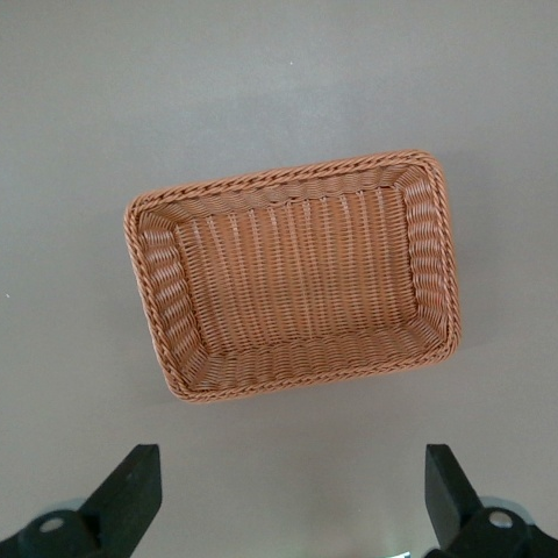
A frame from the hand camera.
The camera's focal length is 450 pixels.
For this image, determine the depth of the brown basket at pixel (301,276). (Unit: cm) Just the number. 54.9
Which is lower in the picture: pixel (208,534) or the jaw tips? pixel (208,534)
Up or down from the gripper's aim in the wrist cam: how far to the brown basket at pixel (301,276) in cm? 3.8 up
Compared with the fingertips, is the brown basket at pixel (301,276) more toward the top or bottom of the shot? top
